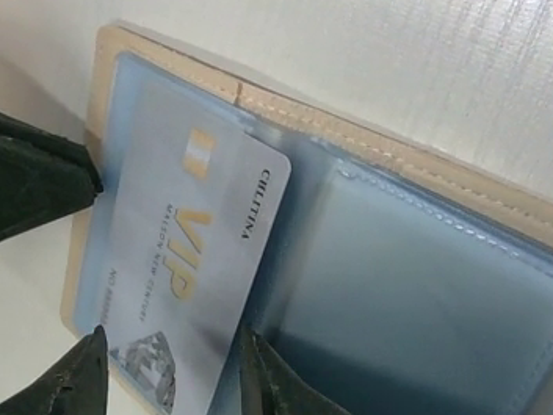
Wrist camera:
Q: How much distance separates the camera from point (199, 320)? Give it in centimetres. Just the number.
A: 16.2
Q: How far into the scene is the silvery-white credit card @ (182, 265), counting from the camera? Give it in centimetres. Just the number.
A: 16.4
Q: depth of point (226, 332)
Give it in centimetres. Just the number.
A: 15.6
Q: does point (387, 190) exceed 7 cm in distance from the camera
A: Yes.
Q: depth from camera for point (365, 119)
Give it in centimetres. Just the number.
A: 13.6
